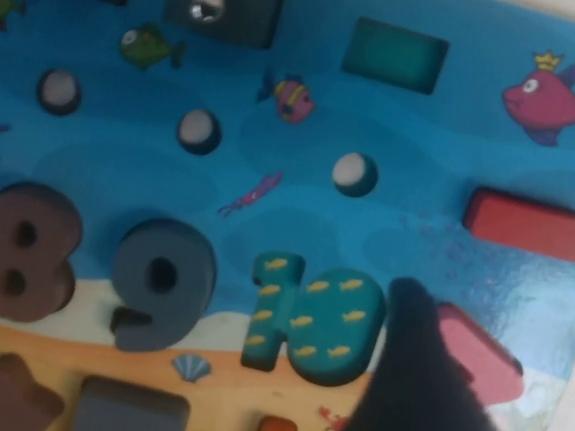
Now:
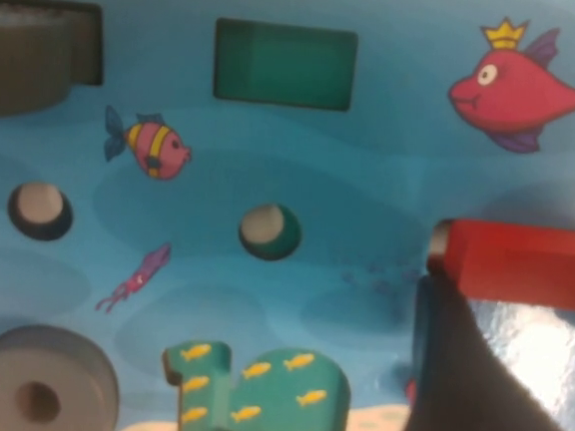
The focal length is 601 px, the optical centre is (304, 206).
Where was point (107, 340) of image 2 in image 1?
[217, 239]
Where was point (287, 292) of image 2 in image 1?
[358, 224]
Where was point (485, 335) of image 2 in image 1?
[495, 281]
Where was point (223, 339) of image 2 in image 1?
[302, 254]
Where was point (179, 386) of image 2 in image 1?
[259, 287]
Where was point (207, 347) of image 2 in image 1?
[284, 262]
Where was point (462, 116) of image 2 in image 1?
[508, 112]
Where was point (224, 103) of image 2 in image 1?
[346, 75]
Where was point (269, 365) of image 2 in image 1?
[327, 284]
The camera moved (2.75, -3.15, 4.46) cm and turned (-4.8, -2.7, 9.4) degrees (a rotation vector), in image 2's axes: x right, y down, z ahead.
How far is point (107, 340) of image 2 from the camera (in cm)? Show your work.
Same point in image 1: (217, 239)
Lens distortion: small
Corrected for the turn = (217, 239) rotated by (4.8, 2.7, -9.4) degrees = (248, 200)
Disparity in x = 248 - 107 = 141 px
Pixels from centre = 248 - 304 = -56 px
Depth = (focal length * move right - pixels from centre * move ahead) / disparity = (601 * 2.75 - (-56) * 4.46) / 141 = (1652.75 - (-249.76)) / 141 = 1902.51 / 141 = 13.5 cm
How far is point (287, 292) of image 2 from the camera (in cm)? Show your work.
Same point in image 1: (358, 224)
Lens distortion: small
Corrected for the turn = (358, 224) rotated by (4.8, 2.7, -9.4) degrees = (385, 162)
Disparity in y = 162 - 292 = -130 px
Pixels from centre = 162 - 206 = -44 px
Depth = (focal length * move down - pixels from centre * move ahead) / disparity = (601 * (-3.15) - (-44) * 4.46) / (-130) = (-1893.15 - (-196.24)) / (-130) = -1696.91 / (-130) = 13.1 cm
